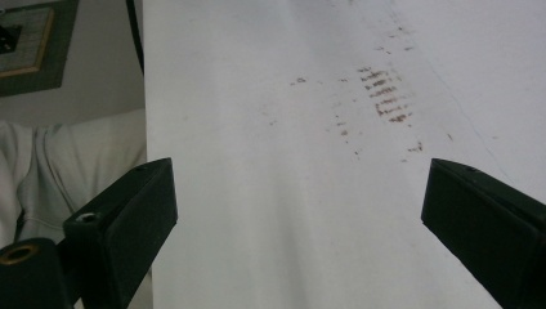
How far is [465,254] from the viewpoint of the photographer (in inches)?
3.11

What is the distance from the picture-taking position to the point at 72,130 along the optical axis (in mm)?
419

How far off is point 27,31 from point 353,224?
1.66 metres

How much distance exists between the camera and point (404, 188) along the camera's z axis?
0.23 meters

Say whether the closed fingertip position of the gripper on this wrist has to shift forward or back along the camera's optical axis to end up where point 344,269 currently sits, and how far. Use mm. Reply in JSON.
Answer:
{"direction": "forward", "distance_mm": 95}

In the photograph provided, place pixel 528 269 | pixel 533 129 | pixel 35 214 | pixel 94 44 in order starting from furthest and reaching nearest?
pixel 94 44 → pixel 35 214 → pixel 533 129 → pixel 528 269

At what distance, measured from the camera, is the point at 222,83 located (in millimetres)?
296

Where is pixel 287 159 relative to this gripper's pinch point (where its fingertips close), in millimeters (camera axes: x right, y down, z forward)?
(5, -2, 140)

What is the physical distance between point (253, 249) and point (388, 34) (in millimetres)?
273

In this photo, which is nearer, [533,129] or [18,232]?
[533,129]

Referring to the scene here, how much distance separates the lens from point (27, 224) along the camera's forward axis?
330 mm

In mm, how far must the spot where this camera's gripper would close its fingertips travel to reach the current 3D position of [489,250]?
65

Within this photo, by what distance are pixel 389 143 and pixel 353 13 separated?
0.18 metres

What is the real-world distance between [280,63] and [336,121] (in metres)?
0.09

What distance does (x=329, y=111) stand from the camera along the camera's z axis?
27.2cm

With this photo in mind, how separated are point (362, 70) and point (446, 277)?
0.663 feet

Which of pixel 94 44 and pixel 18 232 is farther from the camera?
pixel 94 44

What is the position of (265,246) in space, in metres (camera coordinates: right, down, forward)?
(-0.005, 0.072, 0.219)

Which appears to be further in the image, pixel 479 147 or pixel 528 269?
pixel 479 147

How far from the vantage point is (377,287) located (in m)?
0.20

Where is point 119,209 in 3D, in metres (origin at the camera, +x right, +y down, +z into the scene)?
(-0.036, 0.013, 0.065)

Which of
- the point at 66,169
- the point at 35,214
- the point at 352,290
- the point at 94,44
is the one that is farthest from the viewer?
the point at 94,44

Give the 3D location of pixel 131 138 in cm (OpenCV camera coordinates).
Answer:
(-21.1, -2.4, 41.9)

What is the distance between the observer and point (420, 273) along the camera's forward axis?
20.3 cm

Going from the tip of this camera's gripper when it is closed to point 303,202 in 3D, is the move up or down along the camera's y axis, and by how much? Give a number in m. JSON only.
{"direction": "down", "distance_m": 0.034}

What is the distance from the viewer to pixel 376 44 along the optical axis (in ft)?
1.01

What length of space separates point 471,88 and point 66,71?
1424 mm
